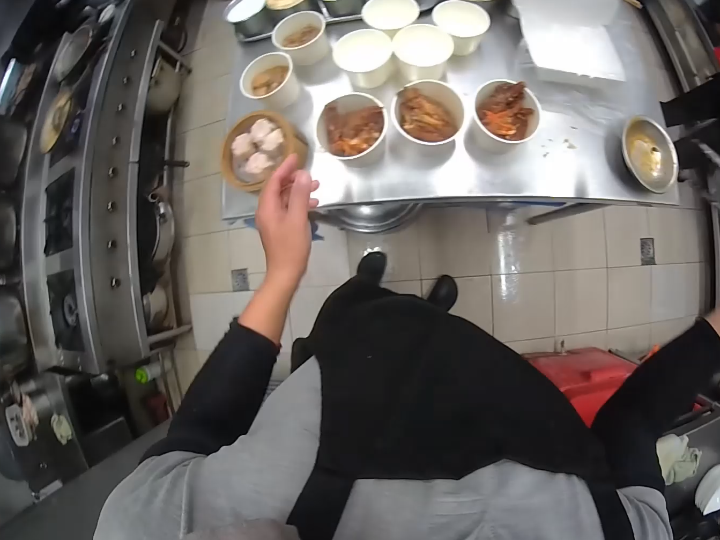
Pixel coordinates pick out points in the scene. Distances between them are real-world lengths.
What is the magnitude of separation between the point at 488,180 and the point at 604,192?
0.771ft

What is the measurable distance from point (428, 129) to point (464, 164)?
0.105m

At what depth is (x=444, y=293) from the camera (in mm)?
1351

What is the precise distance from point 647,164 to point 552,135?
0.231 m

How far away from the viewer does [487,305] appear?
52.93 inches

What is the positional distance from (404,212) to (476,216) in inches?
15.92

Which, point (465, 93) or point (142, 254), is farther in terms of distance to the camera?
point (142, 254)

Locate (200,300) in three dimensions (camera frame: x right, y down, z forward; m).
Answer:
(-0.880, 0.157, 1.659)

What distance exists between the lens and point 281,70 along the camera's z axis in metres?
0.537

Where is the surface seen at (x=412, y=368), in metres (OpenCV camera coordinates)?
(0.048, 0.090, 0.290)

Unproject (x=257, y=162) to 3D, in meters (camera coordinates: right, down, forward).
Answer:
(-0.168, -0.174, 0.499)

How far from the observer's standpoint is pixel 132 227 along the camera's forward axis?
1.159 m

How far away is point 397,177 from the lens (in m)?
0.534

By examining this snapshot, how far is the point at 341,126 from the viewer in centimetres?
49.3

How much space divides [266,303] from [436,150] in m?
0.369

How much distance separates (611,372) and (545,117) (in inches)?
36.67

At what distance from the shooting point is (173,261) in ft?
5.362

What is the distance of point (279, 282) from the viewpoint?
37.7 centimetres

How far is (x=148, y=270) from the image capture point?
4.369ft
